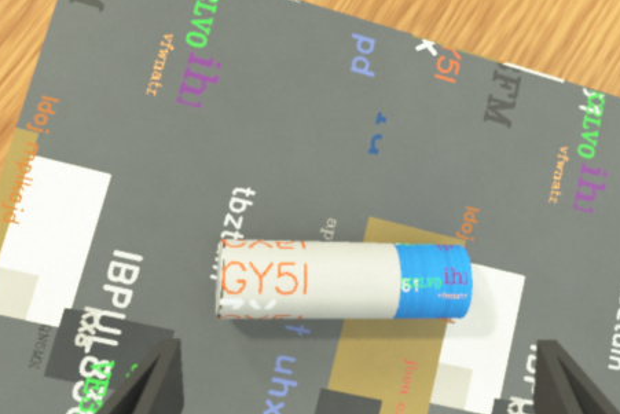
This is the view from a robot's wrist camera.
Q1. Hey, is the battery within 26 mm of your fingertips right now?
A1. no

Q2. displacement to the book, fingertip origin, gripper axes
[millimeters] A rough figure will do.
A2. 9 mm left, 19 mm up and 83 mm forward

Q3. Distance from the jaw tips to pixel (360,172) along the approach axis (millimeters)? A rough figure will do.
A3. ~83 mm

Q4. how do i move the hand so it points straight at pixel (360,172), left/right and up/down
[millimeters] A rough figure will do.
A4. 0 mm right and 12 mm up

